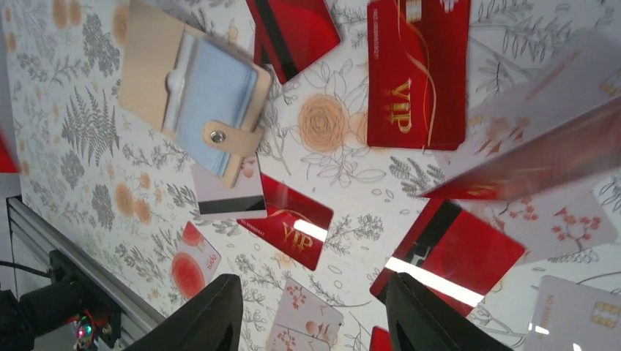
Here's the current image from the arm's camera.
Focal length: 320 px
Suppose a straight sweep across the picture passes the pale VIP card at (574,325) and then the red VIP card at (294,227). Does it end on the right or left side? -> Left
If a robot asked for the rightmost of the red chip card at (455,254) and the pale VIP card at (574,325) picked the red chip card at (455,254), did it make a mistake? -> Yes
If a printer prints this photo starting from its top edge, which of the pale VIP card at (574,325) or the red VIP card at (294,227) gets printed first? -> The red VIP card
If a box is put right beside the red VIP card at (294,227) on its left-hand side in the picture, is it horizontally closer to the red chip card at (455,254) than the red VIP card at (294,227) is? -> No
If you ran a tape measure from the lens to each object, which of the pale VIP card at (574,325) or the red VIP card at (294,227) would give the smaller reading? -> The pale VIP card
